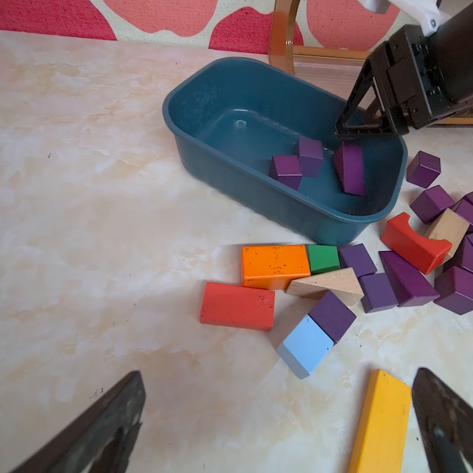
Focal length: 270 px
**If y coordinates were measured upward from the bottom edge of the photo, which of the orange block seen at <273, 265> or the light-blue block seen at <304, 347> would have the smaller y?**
the light-blue block

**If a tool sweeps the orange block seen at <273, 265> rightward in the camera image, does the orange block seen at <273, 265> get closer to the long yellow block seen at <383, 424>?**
yes

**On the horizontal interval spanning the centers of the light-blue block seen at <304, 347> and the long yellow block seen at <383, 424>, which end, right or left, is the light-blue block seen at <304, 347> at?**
left

